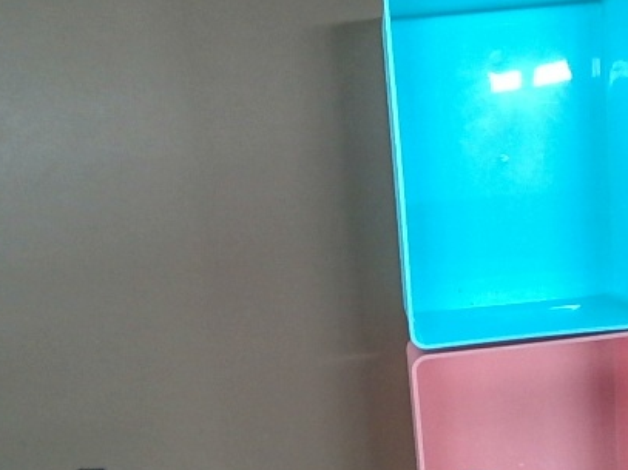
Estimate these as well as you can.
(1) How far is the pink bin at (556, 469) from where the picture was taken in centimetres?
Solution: It's about 62.2 centimetres away.
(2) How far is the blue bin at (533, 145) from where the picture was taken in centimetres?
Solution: It's about 59.8 centimetres away.
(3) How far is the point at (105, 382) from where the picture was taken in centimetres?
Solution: It's about 62.2 centimetres away.
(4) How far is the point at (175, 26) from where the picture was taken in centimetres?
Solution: It's about 59.5 centimetres away.
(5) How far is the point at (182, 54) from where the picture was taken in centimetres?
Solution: It's about 59.7 centimetres away.
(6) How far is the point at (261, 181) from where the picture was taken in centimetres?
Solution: It's about 60.5 centimetres away.
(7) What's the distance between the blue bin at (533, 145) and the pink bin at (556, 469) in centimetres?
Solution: approx 34.6 centimetres
